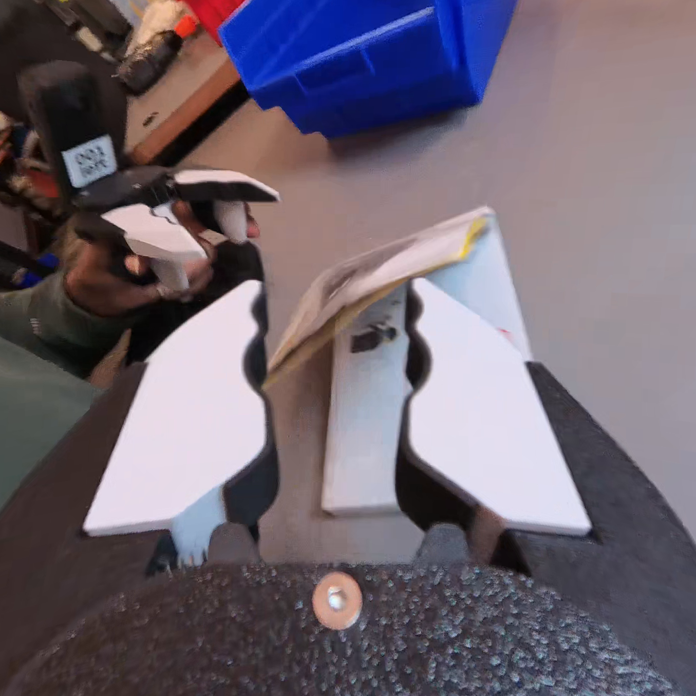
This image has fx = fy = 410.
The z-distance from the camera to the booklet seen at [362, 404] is 28.2 cm.
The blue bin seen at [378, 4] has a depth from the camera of 50.4 cm.
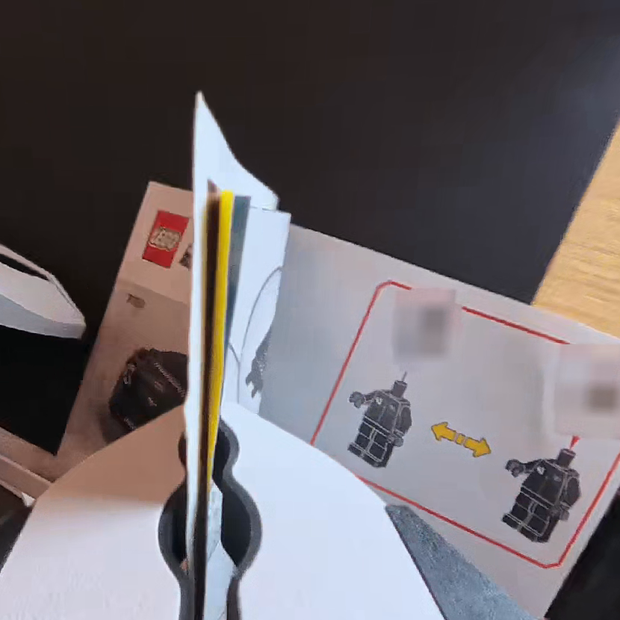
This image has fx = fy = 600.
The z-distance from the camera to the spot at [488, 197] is 22.2 cm.
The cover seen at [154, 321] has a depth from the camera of 24.2 cm.
